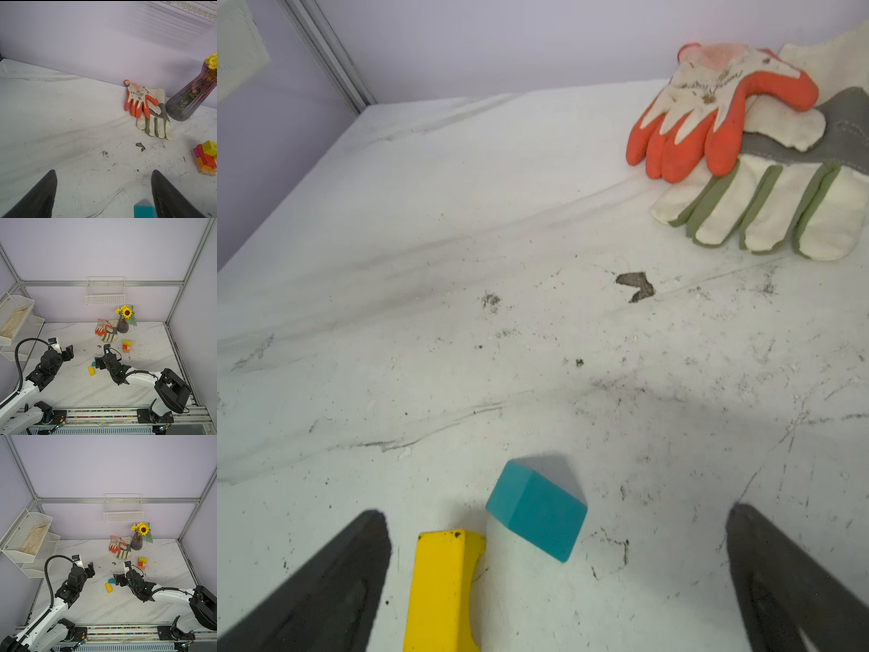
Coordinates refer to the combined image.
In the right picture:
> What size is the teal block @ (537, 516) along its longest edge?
2.1 in
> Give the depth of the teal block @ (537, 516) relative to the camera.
7.8 in
